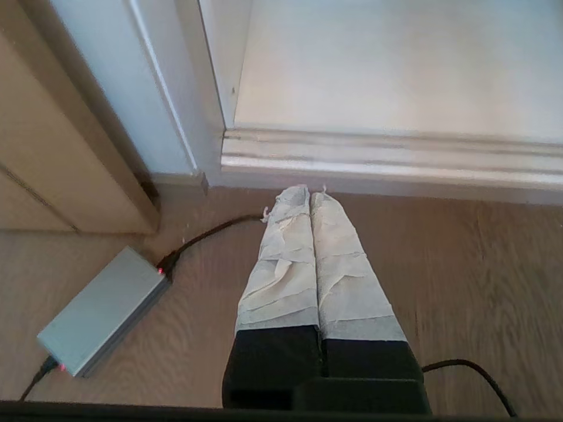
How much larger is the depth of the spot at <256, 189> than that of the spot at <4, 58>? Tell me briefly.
44.4 centimetres, approximately.

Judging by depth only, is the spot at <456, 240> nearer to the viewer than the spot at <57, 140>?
no

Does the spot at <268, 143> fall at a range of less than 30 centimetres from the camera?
no

